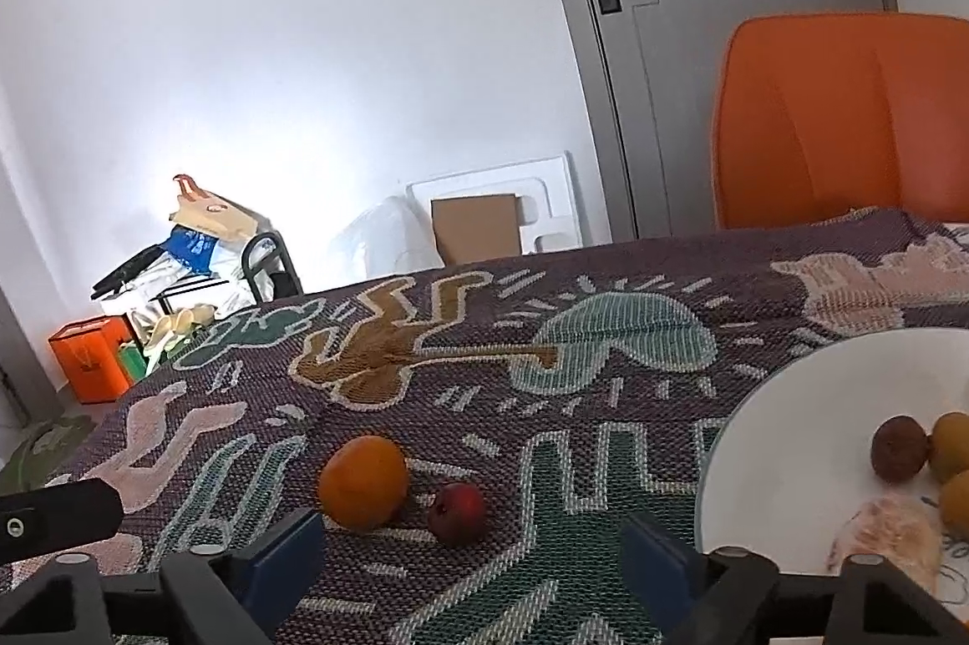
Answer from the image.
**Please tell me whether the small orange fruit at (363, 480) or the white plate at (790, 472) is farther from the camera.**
The small orange fruit

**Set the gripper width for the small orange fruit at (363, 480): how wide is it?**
3.7 cm

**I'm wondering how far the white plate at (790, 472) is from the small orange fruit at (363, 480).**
17.1 cm

